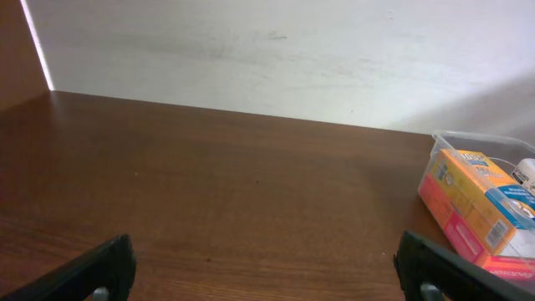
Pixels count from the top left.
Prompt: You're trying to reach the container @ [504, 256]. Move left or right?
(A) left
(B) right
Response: (B) right

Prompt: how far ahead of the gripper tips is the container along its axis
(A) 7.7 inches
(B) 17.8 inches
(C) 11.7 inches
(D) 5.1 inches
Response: (D) 5.1 inches

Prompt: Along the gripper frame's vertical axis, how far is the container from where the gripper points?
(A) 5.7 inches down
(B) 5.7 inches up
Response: (A) 5.7 inches down

